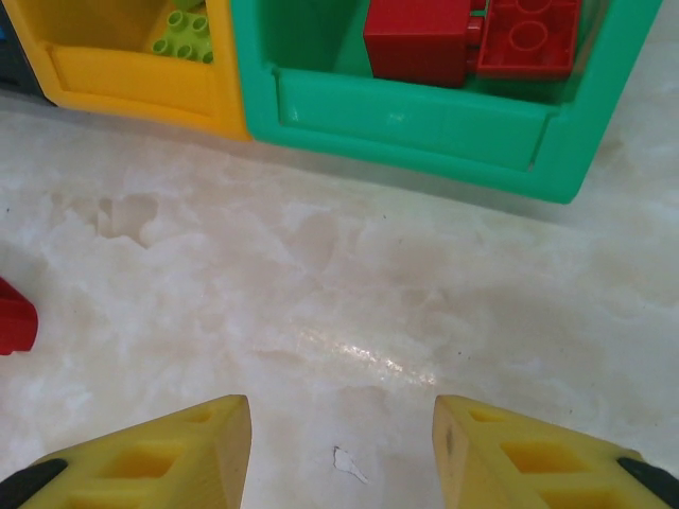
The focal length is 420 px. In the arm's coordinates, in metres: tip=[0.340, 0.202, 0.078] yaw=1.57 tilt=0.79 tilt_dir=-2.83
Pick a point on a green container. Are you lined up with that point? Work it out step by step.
Green container: pixel (517, 137)
Spot straight below the gripper: (395, 403)
Offset right in the image ~ 0.048 m
Offset up in the image ~ 0.080 m
Image right, in the arm's axes = (cos(yaw), sin(yaw)) = (cos(1.57), sin(1.57)) = (0.001, 1.000)
Image up, in the arm's axes = (-sin(yaw), cos(yaw)) = (-1.000, 0.001)
Move = offset right * image right + offset up * image up = 0.048 * (0.001, 1.000) + 0.080 * (-1.000, 0.001) = (-0.080, 0.048) m
New position = tip + move = (0.340, 0.202) + (-0.080, 0.048) = (0.260, 0.250) m
Length of the move = sqrt((-0.080)**2 + 0.048**2) = 0.093 m
Lined up (within 0.02 m)? 0.093 >= 0.02, so no
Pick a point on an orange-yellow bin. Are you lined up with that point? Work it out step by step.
Orange-yellow bin: pixel (88, 50)
Spot straight below the gripper: (395, 403)
Offset right in the image ~ -0.122 m
Offset up in the image ~ 0.150 m
Image right, in the arm's axes = (cos(yaw), sin(yaw)) = (cos(1.57), sin(1.57)) = (0.001, 1.000)
Image up, in the arm's axes = (-sin(yaw), cos(yaw)) = (-1.000, 0.001)
Move = offset right * image right + offset up * image up = -0.122 * (0.001, 1.000) + 0.150 * (-1.000, 0.001) = (-0.150, -0.122) m
New position = tip + move = (0.340, 0.202) + (-0.150, -0.122) = (0.190, 0.080) m
Length of the move = sqrt((-0.150)**2 + (-0.122)**2) = 0.193 m
Lined up (within 0.02 m)? 0.193 >= 0.02, so no
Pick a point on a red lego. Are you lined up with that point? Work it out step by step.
Red lego: pixel (418, 39)
Spot straight below the gripper: (395, 403)
Offset right in the image ~ 0.020 m
Offset up in the image ~ 0.130 m
Image right, in the arm's axes = (cos(yaw), sin(yaw)) = (cos(1.57), sin(1.57)) = (0.001, 1.000)
Image up, in the arm's axes = (-sin(yaw), cos(yaw)) = (-1.000, 0.001)
Move = offset right * image right + offset up * image up = 0.020 * (0.001, 1.000) + 0.130 * (-1.000, 0.001) = (-0.130, 0.020) m
New position = tip + move = (0.340, 0.202) + (-0.130, 0.020) = (0.210, 0.222) m
Length of the move = sqrt((-0.130)**2 + 0.020**2) = 0.132 m
Lined up (within 0.02 m)? 0.132 >= 0.02, so no
